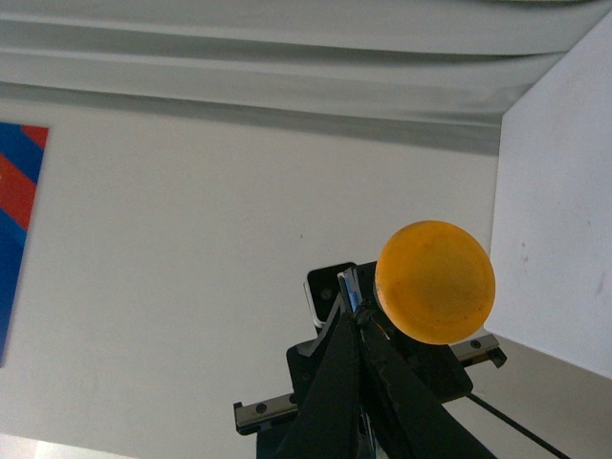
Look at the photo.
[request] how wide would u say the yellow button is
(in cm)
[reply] about 3.4 centimeters
